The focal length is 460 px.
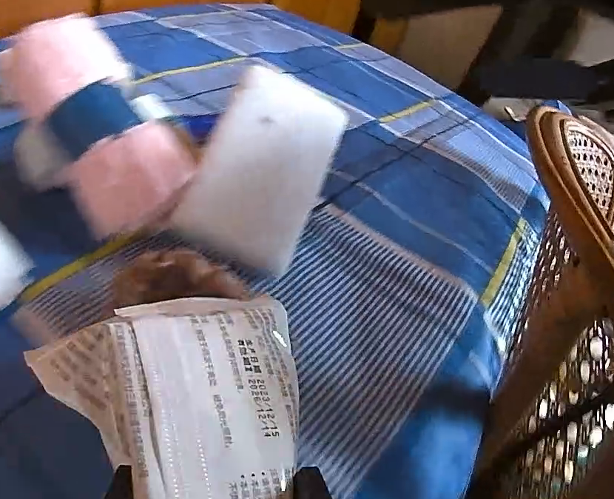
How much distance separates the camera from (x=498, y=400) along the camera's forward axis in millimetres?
195

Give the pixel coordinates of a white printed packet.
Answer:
(220,434)

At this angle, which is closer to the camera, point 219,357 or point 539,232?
point 219,357

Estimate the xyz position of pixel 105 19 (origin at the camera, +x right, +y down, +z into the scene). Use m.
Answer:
(-0.225, -0.301, 0.475)

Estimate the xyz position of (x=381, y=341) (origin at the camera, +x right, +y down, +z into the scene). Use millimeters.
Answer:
(35, 42, 208)

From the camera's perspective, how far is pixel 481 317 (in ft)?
0.81

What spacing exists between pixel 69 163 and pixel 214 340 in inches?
4.73

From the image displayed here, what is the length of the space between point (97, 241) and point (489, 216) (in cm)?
28.9

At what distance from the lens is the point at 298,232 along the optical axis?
210 millimetres

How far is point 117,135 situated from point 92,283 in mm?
67

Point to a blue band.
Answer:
(98, 131)

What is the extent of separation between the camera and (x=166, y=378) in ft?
0.36

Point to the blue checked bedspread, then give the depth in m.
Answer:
(405, 300), 0.235 m

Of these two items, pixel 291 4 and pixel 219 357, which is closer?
pixel 219 357

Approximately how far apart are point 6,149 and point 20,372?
173 millimetres

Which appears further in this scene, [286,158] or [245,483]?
[286,158]

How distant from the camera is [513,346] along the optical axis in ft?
0.78

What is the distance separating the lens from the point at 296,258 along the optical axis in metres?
0.23

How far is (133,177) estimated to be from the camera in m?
0.18

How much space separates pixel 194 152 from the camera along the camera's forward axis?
8.05 inches
